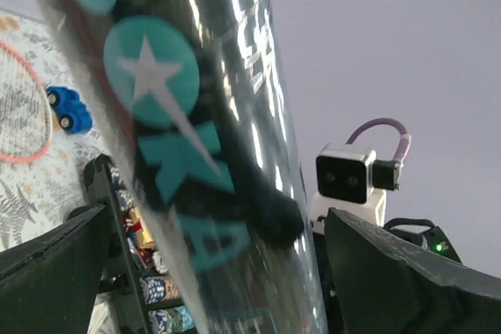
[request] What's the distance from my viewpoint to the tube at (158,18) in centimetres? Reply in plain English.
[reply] 8.7 cm.
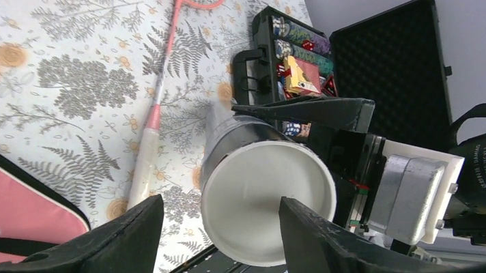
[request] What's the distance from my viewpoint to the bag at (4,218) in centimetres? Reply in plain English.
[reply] 32.1 cm.
